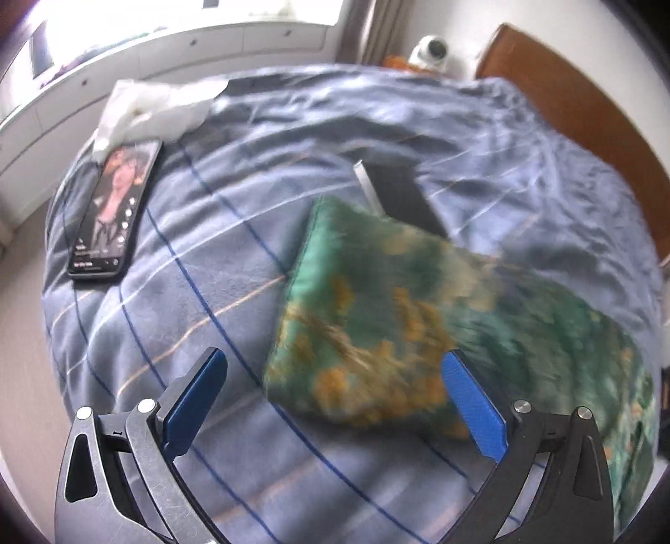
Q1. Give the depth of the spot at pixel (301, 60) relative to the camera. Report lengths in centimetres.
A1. Estimated at 123.6 centimetres.

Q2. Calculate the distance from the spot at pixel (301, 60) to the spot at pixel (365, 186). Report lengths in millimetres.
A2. About 1687 millimetres, straight-line.

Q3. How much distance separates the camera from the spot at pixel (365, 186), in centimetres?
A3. 22.2 centimetres.

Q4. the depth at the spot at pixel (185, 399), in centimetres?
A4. About 6.8 centimetres.

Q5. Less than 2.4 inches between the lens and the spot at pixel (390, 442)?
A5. no

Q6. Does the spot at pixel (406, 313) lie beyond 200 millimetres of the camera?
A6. no

